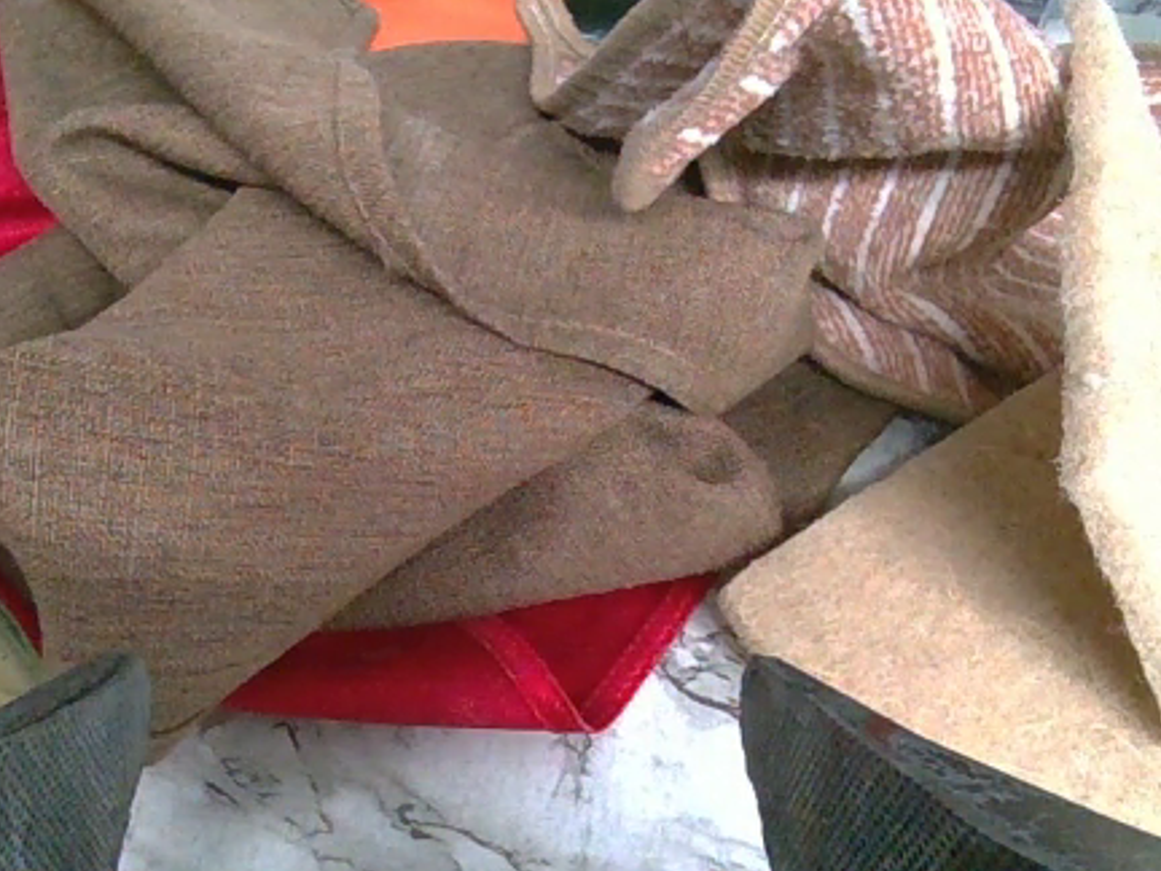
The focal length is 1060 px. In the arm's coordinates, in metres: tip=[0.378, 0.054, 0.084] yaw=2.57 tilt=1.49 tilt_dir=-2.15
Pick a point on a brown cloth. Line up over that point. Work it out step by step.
Brown cloth: at (339, 350)
Going straight down, the gripper lands at: (403, 860)
Gap right in the image ≈ -0.014 m
Gap up in the image ≈ 0.081 m
Image right, in the arm's axes = (cos(yaw), sin(yaw)) = (cos(2.57), sin(2.57)) = (-0.841, 0.541)
Image up, in the arm's axes = (-sin(yaw), cos(yaw)) = (-0.541, -0.841)
Move = gap right × image right + gap up × image up = -0.014 × (-0.841, 0.541) + 0.081 × (-0.541, -0.841) = (-0.032, -0.076) m
New position = tip + move = (0.378, 0.054) + (-0.032, -0.076) = (0.346, -0.022) m
Distance to move = √((-0.032)² + (-0.076)²) = 0.082 m
Already lined up (within 0.02 m)? 0.082 ≥ 0.02, so no
